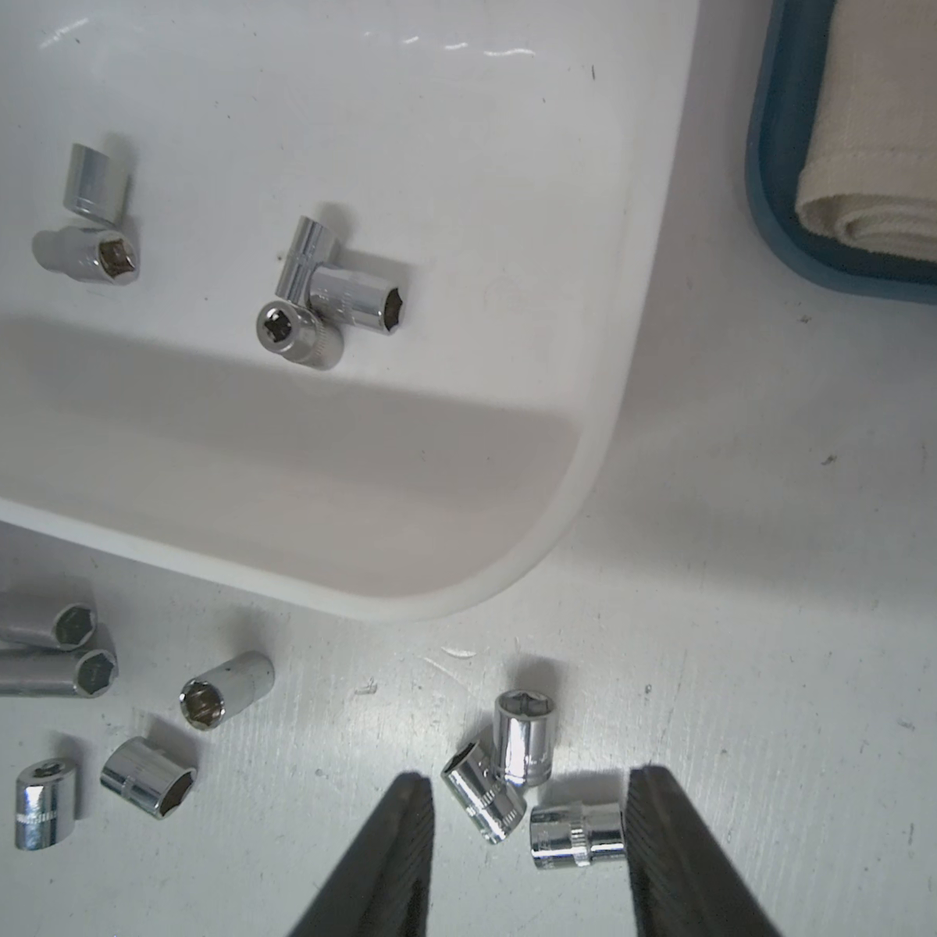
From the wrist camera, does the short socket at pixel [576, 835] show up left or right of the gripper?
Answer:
right
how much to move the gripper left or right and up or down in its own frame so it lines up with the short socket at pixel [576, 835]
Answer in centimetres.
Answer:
2.4 to the right, 7.3 down
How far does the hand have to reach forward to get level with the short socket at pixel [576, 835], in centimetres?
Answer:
3.7
